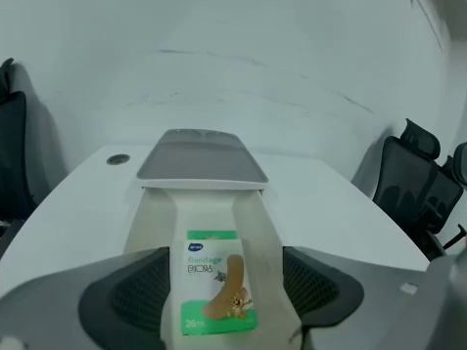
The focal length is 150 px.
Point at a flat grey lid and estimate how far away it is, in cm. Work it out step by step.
Position in the image: (202, 157)
Edge pixels: (146, 158), (254, 160)
Apparent size = √((254 - 146)² + (160 - 158)²) = 108 px
Physical size ≈ 19.3 cm
Depth = focal length · physical size / apparent size = 150 · 19.3 / 108 = 26.8 cm
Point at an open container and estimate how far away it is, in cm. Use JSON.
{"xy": [148, 225], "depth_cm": 17.9}
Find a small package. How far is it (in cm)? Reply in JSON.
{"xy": [218, 283], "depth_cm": 13.4}
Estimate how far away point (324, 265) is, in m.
0.056
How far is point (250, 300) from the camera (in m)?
0.123
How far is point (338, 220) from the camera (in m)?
0.294
